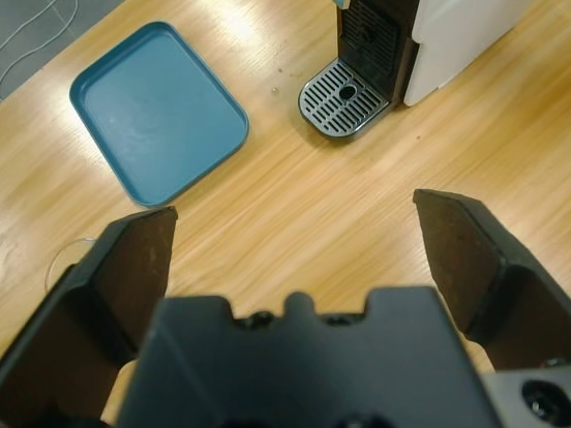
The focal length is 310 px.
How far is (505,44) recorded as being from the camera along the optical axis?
35.0cm

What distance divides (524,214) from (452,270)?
0.28 m

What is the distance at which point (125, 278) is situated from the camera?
0.09 m

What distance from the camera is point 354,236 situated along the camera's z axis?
1.062ft

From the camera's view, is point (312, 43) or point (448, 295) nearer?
point (448, 295)

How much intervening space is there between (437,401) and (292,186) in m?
0.32

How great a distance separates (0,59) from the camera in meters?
1.65

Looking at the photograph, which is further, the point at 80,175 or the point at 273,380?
the point at 80,175

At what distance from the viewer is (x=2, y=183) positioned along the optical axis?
1.387 ft

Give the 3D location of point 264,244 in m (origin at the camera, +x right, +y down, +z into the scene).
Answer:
(-0.023, 0.034, 0.339)

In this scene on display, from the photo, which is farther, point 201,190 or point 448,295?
point 201,190

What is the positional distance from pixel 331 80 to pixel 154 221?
0.30 m

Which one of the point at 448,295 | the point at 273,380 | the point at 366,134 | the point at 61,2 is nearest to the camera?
the point at 273,380

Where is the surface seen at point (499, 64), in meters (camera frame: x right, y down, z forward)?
(0.242, -0.169, 0.345)

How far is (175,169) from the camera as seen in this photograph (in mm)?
381

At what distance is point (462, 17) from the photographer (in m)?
0.26

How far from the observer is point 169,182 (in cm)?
37.8

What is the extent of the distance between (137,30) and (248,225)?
0.32 m

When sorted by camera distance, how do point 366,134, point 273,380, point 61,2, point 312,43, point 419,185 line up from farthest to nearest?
point 61,2, point 312,43, point 366,134, point 419,185, point 273,380

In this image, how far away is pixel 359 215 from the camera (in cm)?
32.8

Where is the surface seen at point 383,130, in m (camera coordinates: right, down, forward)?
(0.111, -0.094, 0.349)

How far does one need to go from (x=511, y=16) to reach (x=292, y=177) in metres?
0.29

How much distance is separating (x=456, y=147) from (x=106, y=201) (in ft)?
1.36
